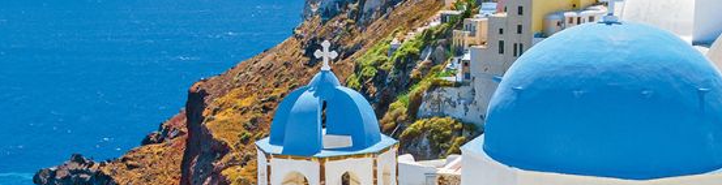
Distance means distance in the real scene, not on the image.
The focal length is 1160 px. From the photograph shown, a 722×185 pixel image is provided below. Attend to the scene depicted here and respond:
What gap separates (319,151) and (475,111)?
29.8 metres

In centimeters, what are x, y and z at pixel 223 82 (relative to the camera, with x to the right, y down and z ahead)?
(-830, -59, 6951)

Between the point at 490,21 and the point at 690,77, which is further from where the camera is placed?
the point at 490,21

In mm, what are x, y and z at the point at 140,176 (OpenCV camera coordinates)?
(-11664, 4445, 60350)

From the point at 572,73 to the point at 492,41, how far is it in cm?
3001

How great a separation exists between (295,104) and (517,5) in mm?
30842

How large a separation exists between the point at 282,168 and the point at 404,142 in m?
29.5

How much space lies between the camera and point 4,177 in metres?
73.5

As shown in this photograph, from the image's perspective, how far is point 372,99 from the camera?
52.7 m

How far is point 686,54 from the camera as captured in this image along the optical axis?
14.0 m

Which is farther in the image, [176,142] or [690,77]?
[176,142]

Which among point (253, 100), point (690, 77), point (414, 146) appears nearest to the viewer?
point (690, 77)

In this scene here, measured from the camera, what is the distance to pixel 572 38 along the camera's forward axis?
46.6 feet

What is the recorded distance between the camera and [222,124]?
56.4 meters

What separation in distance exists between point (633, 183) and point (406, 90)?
1508 inches

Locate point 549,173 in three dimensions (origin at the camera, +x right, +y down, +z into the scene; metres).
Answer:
(2.11, 0.93, 13.34)

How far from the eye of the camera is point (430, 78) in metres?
47.3

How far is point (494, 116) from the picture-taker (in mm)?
14372

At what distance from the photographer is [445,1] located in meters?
66.3

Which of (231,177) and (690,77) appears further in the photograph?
(231,177)

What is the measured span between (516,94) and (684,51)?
6.60 feet

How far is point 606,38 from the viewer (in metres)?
13.9

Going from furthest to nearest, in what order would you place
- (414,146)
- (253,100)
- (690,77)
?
(253,100) > (414,146) > (690,77)
